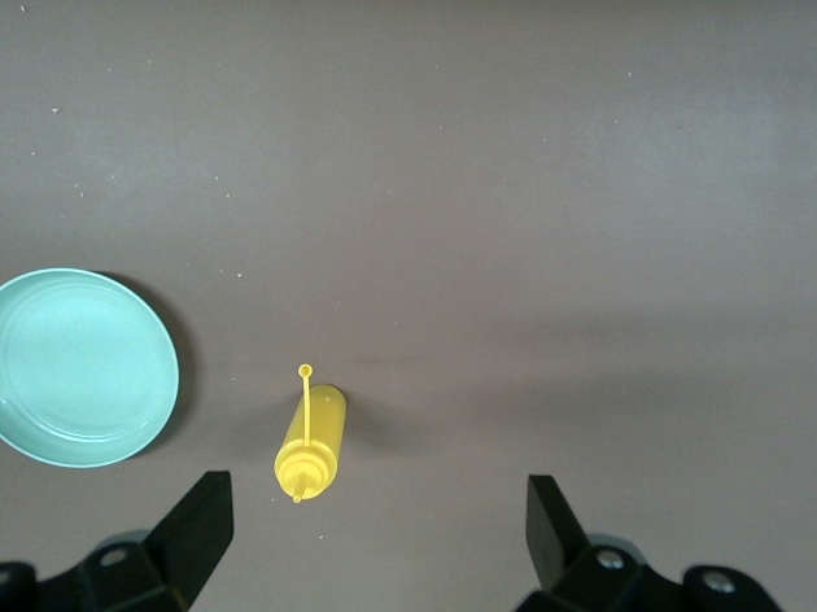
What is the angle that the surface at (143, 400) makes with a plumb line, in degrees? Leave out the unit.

79

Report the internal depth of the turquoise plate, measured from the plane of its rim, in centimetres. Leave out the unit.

1.7

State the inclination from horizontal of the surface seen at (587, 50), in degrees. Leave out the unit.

0

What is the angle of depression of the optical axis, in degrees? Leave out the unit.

80

